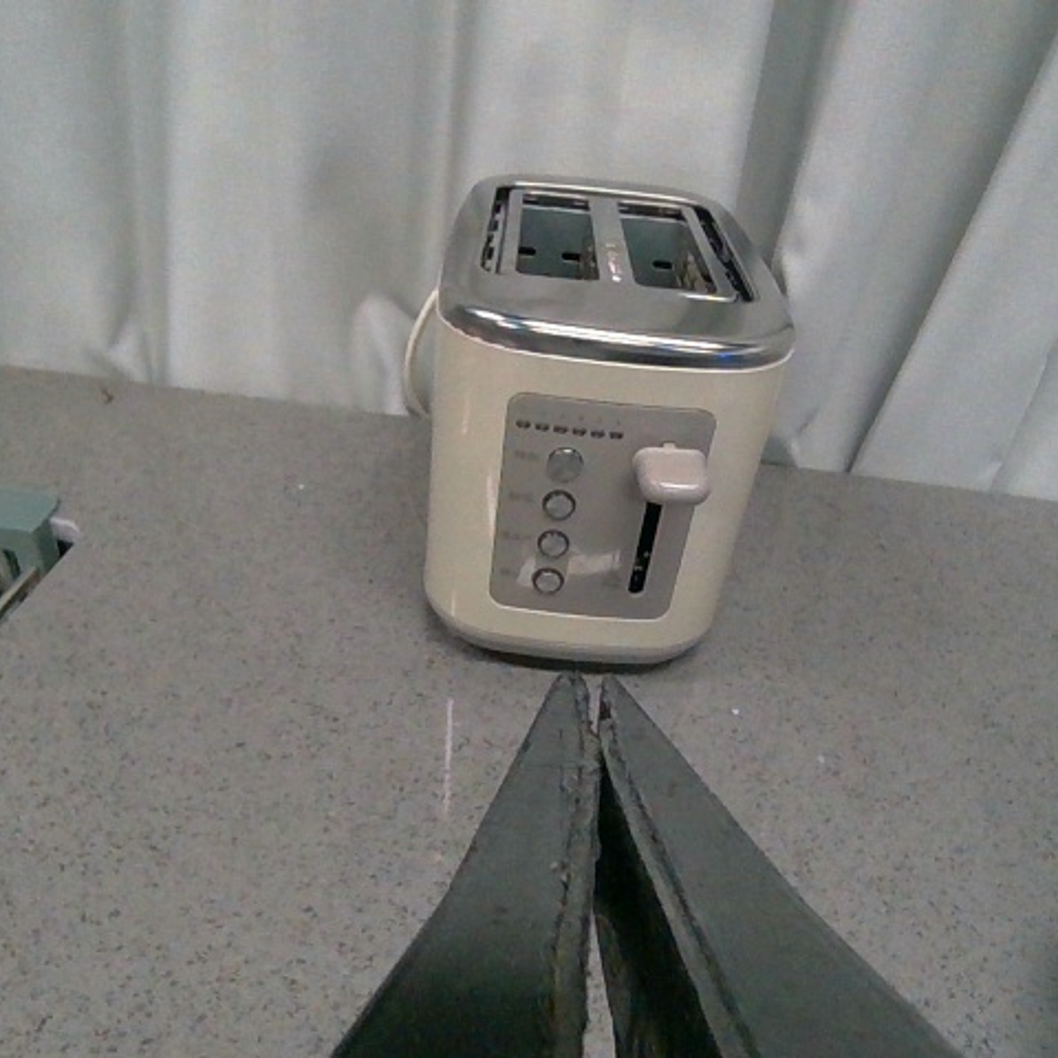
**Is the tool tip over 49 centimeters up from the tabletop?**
No

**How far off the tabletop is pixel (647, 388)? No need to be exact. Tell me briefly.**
It's 16 centimeters up.

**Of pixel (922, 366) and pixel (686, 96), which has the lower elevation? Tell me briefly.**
Pixel (922, 366) is lower.

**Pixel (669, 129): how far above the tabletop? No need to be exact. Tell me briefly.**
Its height is 22 centimeters.

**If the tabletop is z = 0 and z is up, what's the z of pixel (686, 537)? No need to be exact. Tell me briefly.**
Its height is 9 centimeters.

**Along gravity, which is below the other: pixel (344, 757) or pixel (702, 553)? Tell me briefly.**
Pixel (344, 757) is lower.

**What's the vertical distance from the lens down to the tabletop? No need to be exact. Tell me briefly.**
It's 30 centimeters up.

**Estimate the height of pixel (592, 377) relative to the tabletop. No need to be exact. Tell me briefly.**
It's 16 centimeters up.

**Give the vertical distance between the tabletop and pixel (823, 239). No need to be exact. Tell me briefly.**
Its height is 17 centimeters.

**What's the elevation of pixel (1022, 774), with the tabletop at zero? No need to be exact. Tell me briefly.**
Its height is 0 centimeters.

